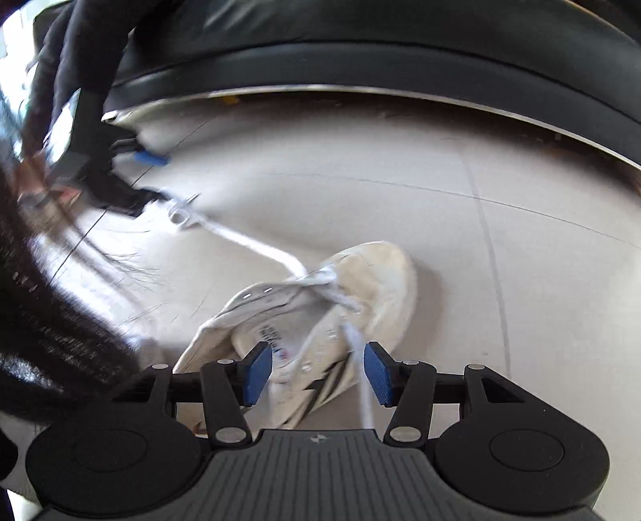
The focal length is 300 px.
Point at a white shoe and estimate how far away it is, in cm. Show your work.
Pixel: (277, 314)
Edges: (269, 283), (345, 389)
Size in pixels = sqrt((345 - 269)^2 + (389 - 283)^2) = 130 px
Physical size ≈ 9.0 cm
Distance from the camera = focal length * physical size / size in pixels = 300 * 9.0 / 130 = 20.8 cm
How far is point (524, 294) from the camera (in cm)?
28.4
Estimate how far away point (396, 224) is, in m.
0.362
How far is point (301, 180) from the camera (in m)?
0.437
